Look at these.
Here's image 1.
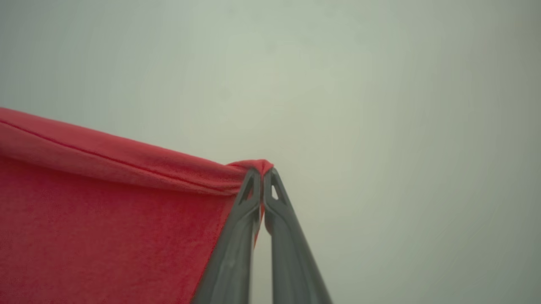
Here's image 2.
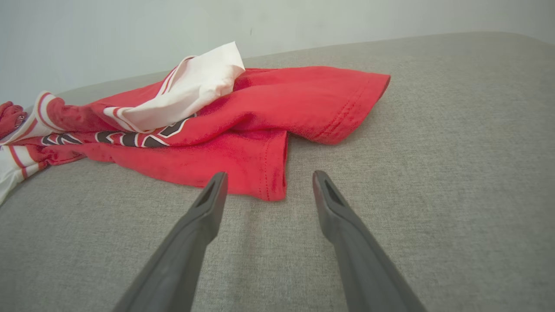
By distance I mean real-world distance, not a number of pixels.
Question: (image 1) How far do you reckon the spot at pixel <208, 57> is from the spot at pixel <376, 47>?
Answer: 41.1 cm

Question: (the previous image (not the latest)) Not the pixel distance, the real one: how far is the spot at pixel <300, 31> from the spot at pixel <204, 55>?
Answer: 25.2 cm

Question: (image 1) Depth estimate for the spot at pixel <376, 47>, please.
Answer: 46.4 cm

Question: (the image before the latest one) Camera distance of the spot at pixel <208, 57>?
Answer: 54.3 cm

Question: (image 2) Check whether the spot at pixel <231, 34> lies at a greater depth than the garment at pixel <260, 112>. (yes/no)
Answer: Yes

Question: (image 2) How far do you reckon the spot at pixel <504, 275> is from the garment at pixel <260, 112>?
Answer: 16.8 cm

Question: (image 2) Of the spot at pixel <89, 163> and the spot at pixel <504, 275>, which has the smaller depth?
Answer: The spot at pixel <504, 275>

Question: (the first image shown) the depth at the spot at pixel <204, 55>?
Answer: 54.4 cm

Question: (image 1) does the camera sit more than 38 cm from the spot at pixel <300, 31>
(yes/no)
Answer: Yes

